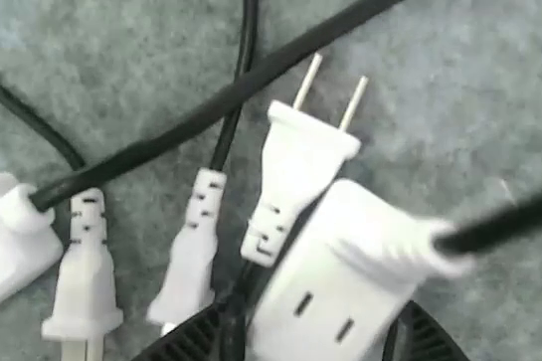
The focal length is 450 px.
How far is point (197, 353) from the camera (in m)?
0.103
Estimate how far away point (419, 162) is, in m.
0.129
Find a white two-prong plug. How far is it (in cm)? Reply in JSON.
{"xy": [300, 160], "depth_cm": 12.0}
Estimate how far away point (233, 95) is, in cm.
12.4
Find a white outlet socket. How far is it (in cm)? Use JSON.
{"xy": [335, 287], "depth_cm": 11.7}
